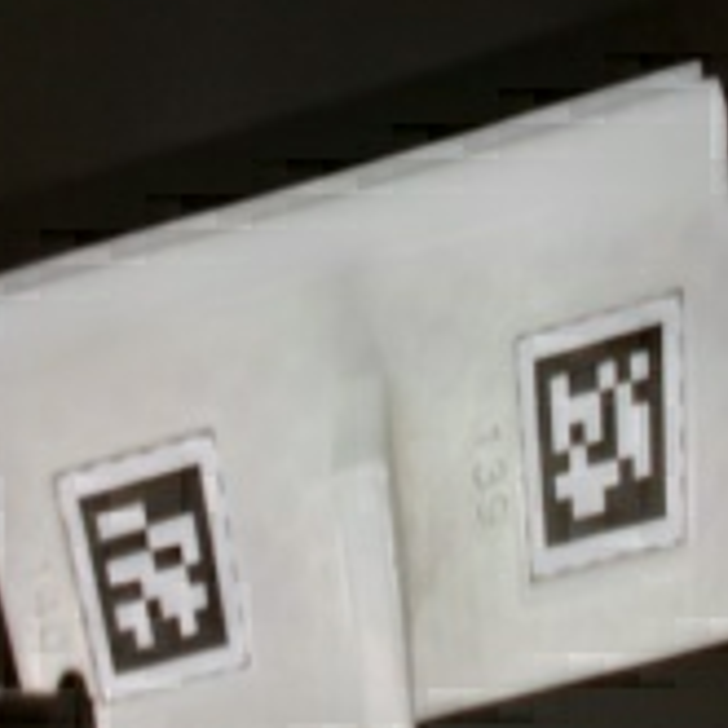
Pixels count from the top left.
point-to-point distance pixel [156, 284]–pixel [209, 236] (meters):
0.01
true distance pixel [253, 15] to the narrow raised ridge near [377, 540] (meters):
0.05
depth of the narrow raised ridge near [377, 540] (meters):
0.10
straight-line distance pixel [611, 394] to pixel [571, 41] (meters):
0.03
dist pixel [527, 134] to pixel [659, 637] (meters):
0.05
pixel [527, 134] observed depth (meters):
0.11
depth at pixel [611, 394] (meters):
0.11
